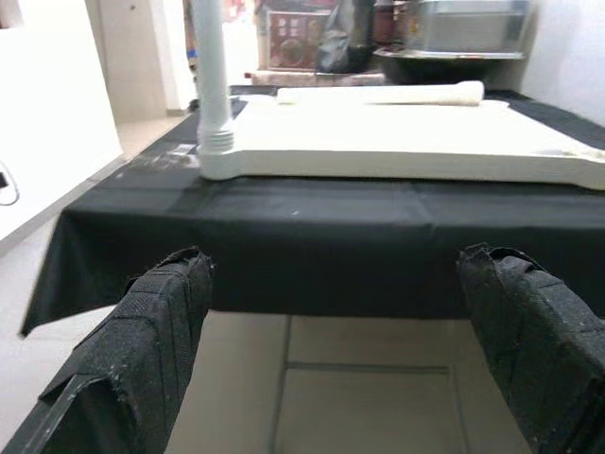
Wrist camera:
Which of point (322, 222) and point (181, 380) is the camera farther from? Answer: point (322, 222)
Point (178, 292) vs point (105, 227), which is nearer the lens? Answer: point (178, 292)
What is the depth value of point (250, 171) in meters? Answer: 0.468
Checking: how far is point (569, 197) from point (291, 253) in meters? Answer: 0.331
Is point (569, 197) set back farther from the camera than point (291, 253)? Return a boolean. Answer: True
Estimate the true distance between point (105, 227) and point (181, 380). Report lengths in meters. Answer: 0.354
